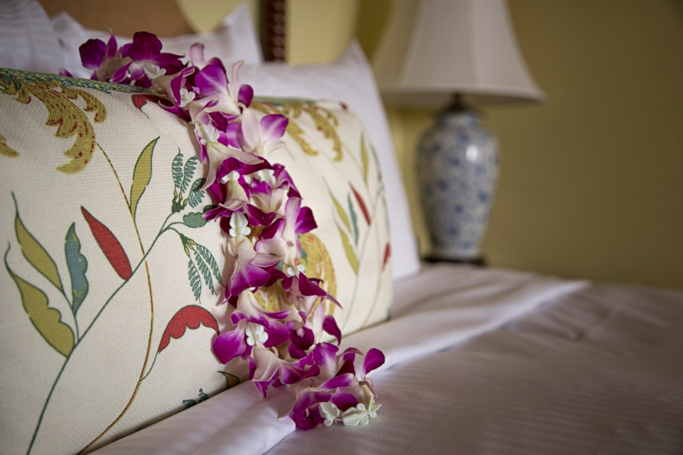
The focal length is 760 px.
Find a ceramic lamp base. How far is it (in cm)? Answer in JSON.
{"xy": [456, 183], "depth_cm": 171.5}
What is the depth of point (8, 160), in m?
0.57
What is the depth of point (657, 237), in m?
1.96
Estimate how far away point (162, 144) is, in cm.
65.2
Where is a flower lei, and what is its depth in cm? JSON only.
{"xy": [253, 231], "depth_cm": 69.8}
